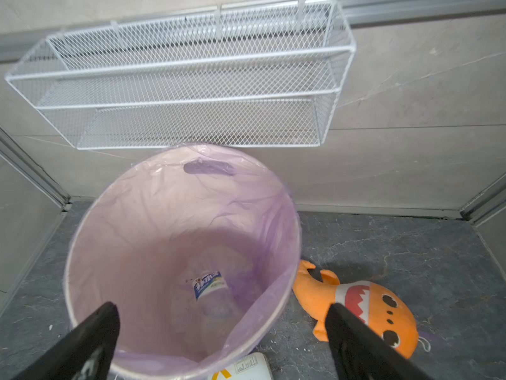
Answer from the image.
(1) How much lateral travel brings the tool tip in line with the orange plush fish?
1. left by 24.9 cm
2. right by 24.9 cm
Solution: 2
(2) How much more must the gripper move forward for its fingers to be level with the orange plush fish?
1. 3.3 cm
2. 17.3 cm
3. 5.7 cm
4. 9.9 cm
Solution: 2
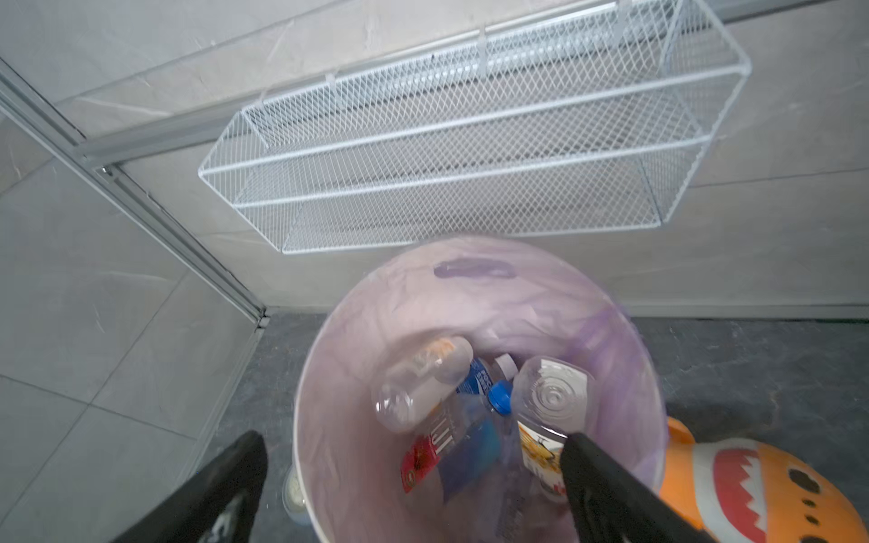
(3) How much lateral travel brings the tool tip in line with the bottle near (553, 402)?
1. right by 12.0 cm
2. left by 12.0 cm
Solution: 1
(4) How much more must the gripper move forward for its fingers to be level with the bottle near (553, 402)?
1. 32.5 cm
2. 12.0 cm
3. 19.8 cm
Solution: 2
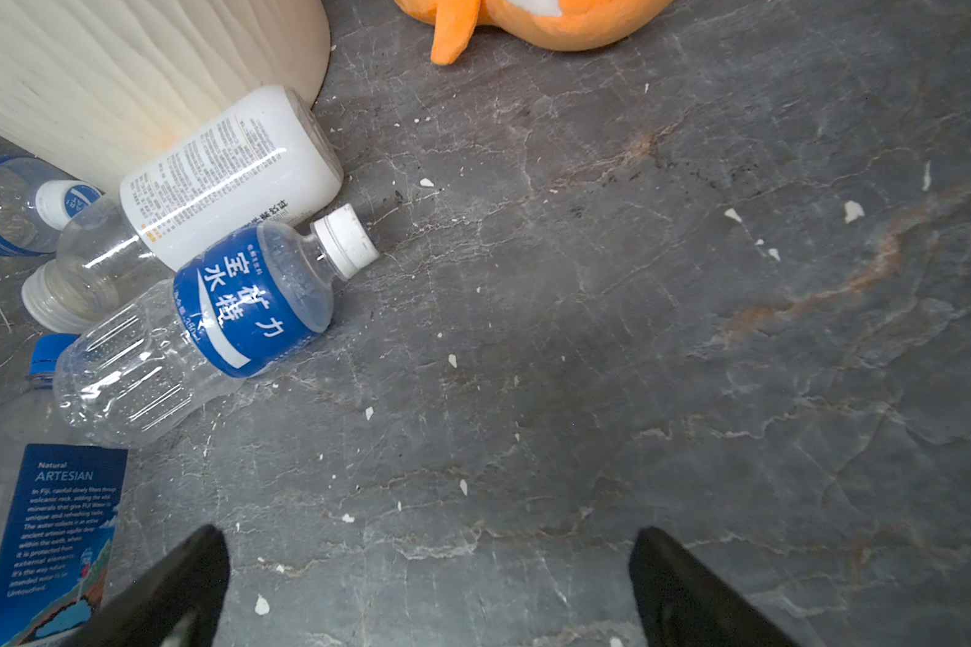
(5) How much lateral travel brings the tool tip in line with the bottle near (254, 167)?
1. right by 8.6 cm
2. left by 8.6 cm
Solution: 2
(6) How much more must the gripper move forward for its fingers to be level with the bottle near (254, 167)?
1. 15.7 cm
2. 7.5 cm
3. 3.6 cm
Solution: 1
